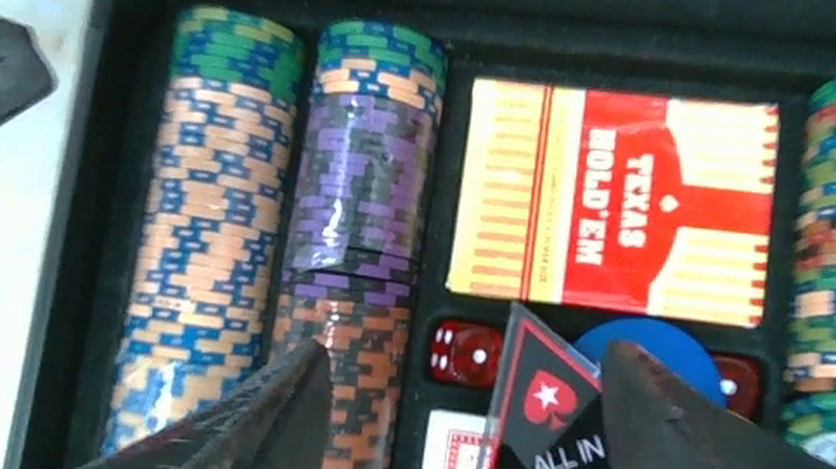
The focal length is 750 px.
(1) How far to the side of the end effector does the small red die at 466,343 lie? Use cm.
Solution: 0.3 cm left
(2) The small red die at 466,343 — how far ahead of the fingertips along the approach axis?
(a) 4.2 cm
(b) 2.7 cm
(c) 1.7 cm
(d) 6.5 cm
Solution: (a) 4.2 cm
